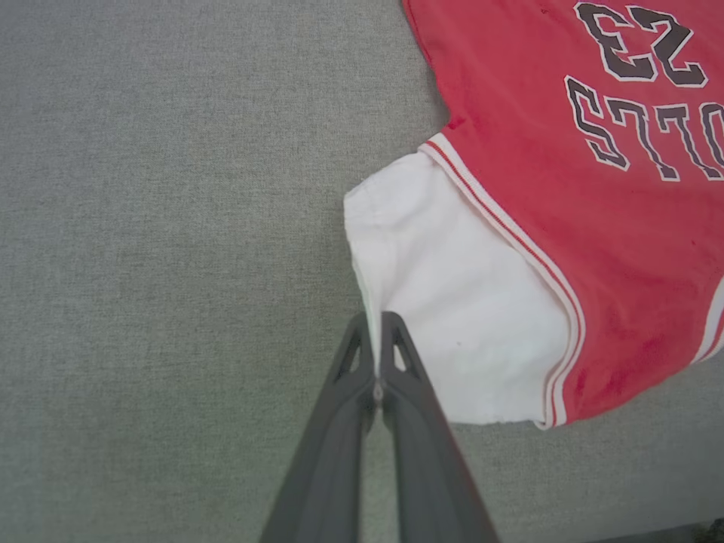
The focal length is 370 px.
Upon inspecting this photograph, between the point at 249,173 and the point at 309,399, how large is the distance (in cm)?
11.8

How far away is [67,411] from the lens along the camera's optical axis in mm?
170

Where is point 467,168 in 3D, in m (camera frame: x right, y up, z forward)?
(0.054, 0.053, 0.186)

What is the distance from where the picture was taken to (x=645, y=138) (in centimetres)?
20.9

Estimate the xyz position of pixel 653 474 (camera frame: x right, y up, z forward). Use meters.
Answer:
(0.142, -0.100, 0.169)

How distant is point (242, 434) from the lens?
0.561ft

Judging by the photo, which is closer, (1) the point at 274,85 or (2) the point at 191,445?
(2) the point at 191,445

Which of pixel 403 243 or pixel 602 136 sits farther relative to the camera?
pixel 602 136

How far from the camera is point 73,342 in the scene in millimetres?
176

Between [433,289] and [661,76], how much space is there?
0.229 metres

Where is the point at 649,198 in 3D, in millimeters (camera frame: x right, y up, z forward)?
(162, 41, 195)

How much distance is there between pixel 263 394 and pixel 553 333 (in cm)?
13.5

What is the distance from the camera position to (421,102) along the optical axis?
8.40 inches

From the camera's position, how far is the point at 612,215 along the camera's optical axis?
0.618 feet

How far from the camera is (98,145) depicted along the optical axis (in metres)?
0.203

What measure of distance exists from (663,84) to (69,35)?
0.382 meters

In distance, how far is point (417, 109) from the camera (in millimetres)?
212

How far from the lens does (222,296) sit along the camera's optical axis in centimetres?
18.0

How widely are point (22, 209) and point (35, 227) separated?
1.5cm

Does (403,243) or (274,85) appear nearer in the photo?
(403,243)
